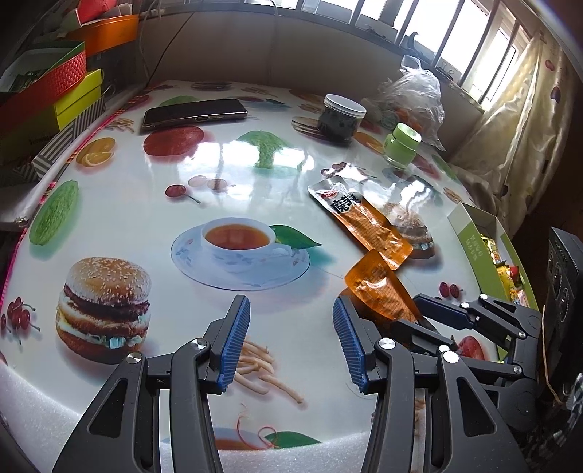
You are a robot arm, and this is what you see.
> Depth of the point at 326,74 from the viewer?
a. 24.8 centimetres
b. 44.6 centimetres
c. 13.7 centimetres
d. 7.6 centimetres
b
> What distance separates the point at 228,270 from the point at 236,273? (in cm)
0.7 centimetres
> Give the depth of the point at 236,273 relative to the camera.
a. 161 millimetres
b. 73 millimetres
a
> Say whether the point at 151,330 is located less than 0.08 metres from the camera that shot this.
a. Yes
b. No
b
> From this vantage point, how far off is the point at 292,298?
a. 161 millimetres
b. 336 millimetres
a
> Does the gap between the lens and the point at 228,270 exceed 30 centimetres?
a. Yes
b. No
b
